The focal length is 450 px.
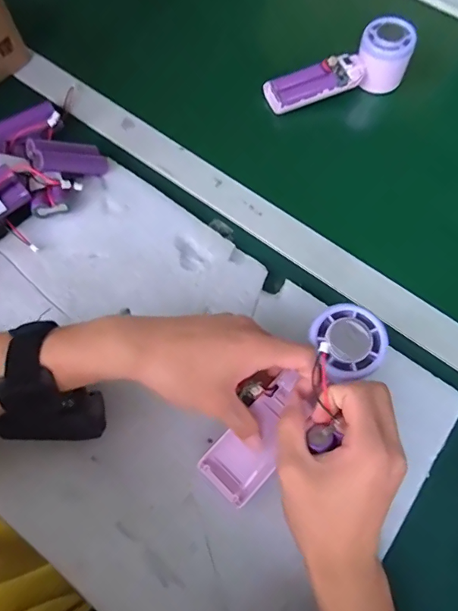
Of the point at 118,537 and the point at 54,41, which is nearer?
the point at 118,537

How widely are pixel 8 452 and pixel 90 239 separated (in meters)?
0.19

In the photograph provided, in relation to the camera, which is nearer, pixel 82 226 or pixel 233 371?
pixel 233 371

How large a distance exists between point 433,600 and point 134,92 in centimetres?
108.4

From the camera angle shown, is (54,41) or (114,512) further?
(54,41)

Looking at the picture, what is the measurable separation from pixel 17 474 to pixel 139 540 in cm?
9.8

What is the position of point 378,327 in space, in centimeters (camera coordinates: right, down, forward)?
(10.9, 1.6, 32.4)

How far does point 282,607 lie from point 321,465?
111mm

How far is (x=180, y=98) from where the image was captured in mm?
1058

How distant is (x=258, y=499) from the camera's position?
0.32 m

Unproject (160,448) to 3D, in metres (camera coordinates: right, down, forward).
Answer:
(-0.052, 0.108, 0.338)

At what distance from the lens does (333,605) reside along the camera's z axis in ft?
0.85

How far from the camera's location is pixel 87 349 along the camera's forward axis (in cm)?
28.3

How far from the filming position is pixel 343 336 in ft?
1.05

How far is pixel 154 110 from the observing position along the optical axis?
108.2 cm

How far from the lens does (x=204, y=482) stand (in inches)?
12.95

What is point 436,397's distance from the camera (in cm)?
35.8

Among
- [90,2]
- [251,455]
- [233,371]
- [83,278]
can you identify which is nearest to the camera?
[233,371]

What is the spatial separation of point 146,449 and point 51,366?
10.5 centimetres

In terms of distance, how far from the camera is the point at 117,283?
388mm

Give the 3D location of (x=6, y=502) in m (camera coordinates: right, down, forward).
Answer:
(-0.154, 0.136, 0.308)

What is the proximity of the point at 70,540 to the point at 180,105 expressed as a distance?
99.3cm

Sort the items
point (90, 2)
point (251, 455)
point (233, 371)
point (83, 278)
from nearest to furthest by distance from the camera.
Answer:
point (233, 371)
point (251, 455)
point (83, 278)
point (90, 2)
